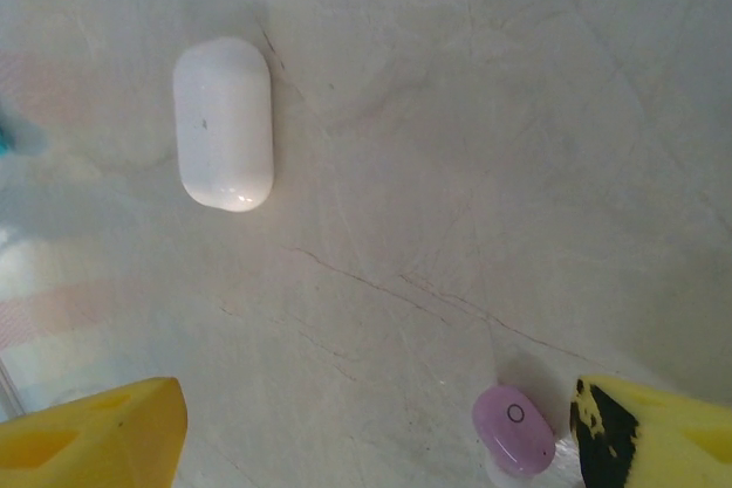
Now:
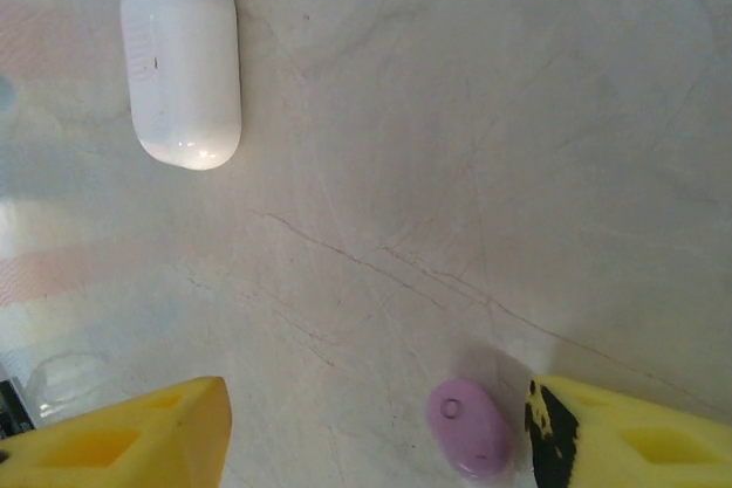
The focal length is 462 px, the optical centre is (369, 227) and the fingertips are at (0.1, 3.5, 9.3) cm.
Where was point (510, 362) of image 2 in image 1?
[506, 368]
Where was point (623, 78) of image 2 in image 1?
[583, 140]
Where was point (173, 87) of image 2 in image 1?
[219, 143]
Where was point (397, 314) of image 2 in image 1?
[411, 331]
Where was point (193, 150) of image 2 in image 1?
[233, 195]
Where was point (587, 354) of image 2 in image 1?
[568, 357]
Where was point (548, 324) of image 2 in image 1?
[536, 334]
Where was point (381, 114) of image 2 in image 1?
[395, 164]
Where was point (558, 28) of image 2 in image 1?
[532, 102]
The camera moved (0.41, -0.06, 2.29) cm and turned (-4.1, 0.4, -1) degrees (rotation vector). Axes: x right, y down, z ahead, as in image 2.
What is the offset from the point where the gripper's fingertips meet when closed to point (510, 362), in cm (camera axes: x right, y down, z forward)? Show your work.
Match in image 1: (506, 368)
Lens distortion: small
With the camera's turn undone = (506, 368) rotated by (4.1, -0.4, 1) degrees = (498, 335)
Disparity in y = 335 − 362 = -27 px
Pixels from centre = 335 − 227 = 108 px
Depth = (focal length × move down − pixels from centre × move ahead) / disparity = (462 × (-0.06) − 108 × 2.29) / (-27) = (-27.72 − 247.32) / (-27) = -275.04 / (-27) = 10.2 cm
Right of the camera = (x − centre x) × depth / focal length = (510 − 369) × 10.2 / 462 = 3.1 cm
Down from the camera = (y − centre y) × depth / focal length = (362 − 227) × 10.2 / 462 = 3.0 cm
Offset = (right, down, depth) − fingertips = (3.1, 3.0, 10.2) − (0.1, 3.5, 9.3) = (3.0, -0.5, 0.9) cm
Between the fingers? maybe
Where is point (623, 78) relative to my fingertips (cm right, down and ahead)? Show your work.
Match in image 1: (583, 140)
Lens distortion: small
With the camera's turn undone = (583, 140) rotated by (4.1, -0.4, 1) degrees = (584, 109)
Disparity in x = 584 − 623 = -39 px
Pixels from centre = 584 − 369 = 215 px
Depth = (focal length × move right − pixels from centre × move ahead) / disparity = (462 × 0.41 − 215 × 2.29) / (-39) = (189.42 − 492.35) / (-39) = -302.93 / (-39) = 7.8 cm
Right of the camera = (x − centre x) × depth / focal length = (623 − 369) × 7.8 / 462 = 4.3 cm
Down from the camera = (y − centre y) × depth / focal length = (78 − 227) × 7.8 / 462 = -2.5 cm
Offset = (right, down, depth) − fingertips = (4.3, -2.5, 7.8) − (0.1, 3.5, 9.3) = (4.2, -6.0, -1.5) cm
Between the fingers? no
